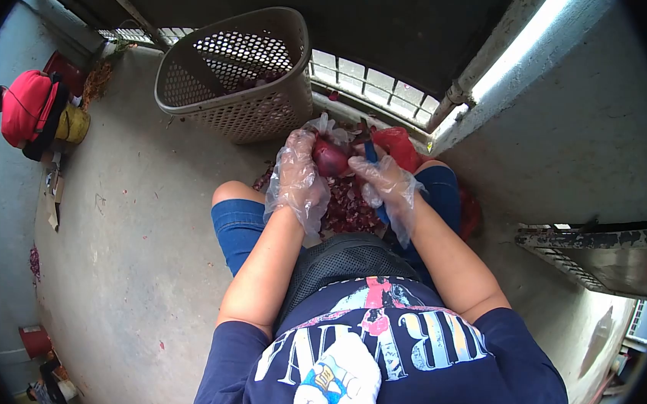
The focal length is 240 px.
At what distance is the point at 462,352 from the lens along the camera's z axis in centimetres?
15.4

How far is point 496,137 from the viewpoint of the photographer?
16.53 inches

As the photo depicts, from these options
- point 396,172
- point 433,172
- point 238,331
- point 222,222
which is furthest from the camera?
point 433,172

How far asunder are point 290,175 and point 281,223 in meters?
0.06

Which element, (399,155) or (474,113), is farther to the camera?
(399,155)

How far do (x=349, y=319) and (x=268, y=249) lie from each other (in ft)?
0.46

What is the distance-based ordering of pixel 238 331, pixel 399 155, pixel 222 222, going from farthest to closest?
pixel 399 155 > pixel 222 222 > pixel 238 331

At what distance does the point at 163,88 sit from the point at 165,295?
874 mm

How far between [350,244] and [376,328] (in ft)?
0.50

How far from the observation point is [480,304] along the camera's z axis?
0.25m

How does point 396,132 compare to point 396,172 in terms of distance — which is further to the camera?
point 396,132

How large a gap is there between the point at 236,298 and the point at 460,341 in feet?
0.90

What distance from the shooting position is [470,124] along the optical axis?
499mm

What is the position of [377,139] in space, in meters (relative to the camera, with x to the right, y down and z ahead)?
(0.176, -0.202, 0.725)

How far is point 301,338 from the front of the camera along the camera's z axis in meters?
0.21

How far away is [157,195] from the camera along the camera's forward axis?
870 millimetres

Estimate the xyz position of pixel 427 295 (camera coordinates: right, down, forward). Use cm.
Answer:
(14.9, 13.3, 29.3)

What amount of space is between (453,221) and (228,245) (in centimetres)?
47.0

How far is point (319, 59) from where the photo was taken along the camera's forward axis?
2.973 feet

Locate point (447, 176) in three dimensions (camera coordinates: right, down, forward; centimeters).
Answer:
(27.1, -5.4, 45.9)

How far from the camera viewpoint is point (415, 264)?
0.37 meters

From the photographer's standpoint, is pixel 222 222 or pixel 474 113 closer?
pixel 222 222

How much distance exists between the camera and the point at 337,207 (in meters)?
0.77
